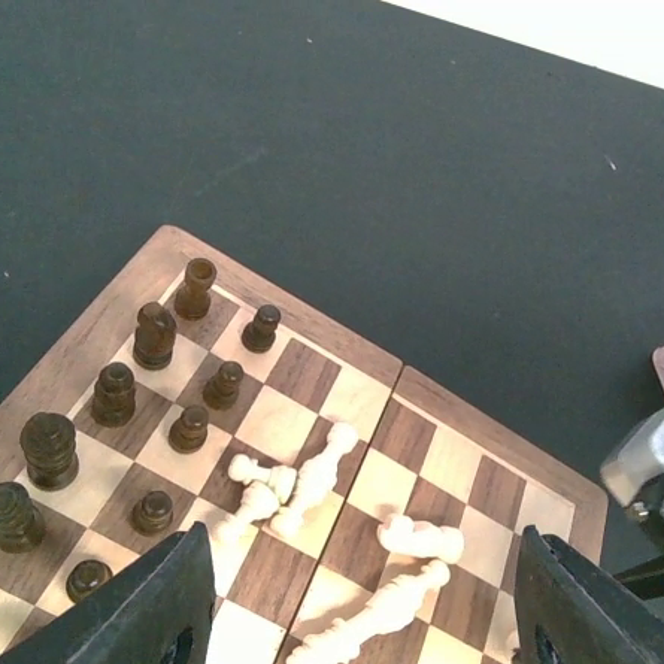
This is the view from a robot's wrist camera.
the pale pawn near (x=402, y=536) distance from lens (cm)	25.7
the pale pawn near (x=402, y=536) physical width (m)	0.016
